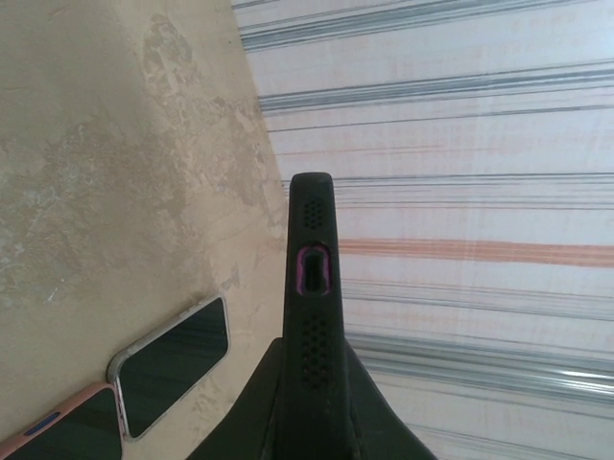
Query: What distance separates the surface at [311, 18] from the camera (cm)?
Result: 43.0 centimetres.
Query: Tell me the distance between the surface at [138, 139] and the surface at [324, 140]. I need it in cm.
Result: 28.3 centimetres.
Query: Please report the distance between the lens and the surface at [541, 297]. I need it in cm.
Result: 61.4 centimetres.
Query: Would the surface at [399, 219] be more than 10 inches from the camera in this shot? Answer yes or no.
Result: Yes.
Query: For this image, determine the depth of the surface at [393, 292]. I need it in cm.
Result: 70.5 centimetres.
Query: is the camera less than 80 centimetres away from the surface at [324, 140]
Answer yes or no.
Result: Yes.
